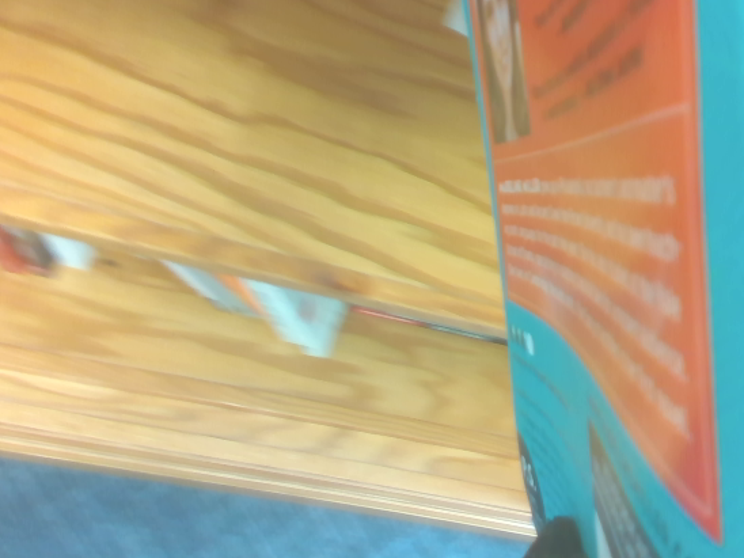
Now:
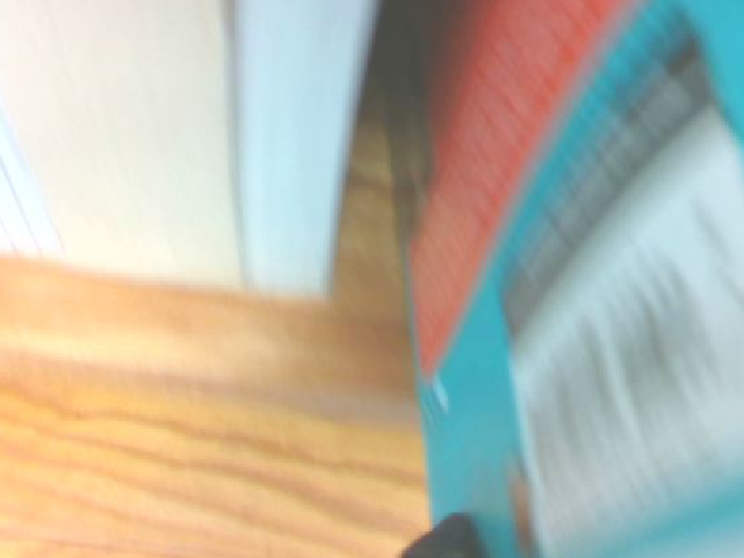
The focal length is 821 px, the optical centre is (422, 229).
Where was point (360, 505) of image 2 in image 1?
[259, 189]
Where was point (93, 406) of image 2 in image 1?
[12, 68]
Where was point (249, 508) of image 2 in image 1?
[156, 176]
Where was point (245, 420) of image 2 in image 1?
[157, 104]
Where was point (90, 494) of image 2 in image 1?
[6, 141]
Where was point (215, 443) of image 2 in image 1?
[127, 118]
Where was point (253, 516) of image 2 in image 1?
[159, 183]
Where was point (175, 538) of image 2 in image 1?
[85, 189]
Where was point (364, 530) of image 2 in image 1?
[261, 209]
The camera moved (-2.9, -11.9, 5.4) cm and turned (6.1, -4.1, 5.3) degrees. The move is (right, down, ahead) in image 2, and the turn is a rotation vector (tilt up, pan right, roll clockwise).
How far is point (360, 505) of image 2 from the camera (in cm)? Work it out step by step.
Match in image 1: (259, 189)
Lens distortion: small
Corrected for the turn = (259, 189) rotated by (-6.1, 4.1, -5.3) degrees = (320, 289)
Shift in y = 289 − 505 = -216 px
Pixels from centre = 289 − 229 = 60 px
Depth = (focal length × move down − pixels from centre × move ahead) / shift = (821 × (-11.9) − 60 × 5.4) / (-216) = (-9769.9 − 324) / (-216) = -10093.9 / (-216) = 46.7 cm
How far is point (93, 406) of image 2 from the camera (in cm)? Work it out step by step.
Match in image 1: (12, 68)
Lens distortion: small
Corrected for the turn = (12, 68) rotated by (-6.1, 4.1, -5.3) degrees = (79, 195)
Shift in y = 195 − 406 = -211 px
Pixels from centre = 195 − 229 = -34 px
Depth = (focal length × move down − pixels from centre × move ahead) / shift = (821 × (-11.9) − (-34) × 5.4) / (-211) = (-9769.9 − (-183.6)) / (-211) = -9586.3 / (-211) = 45.4 cm
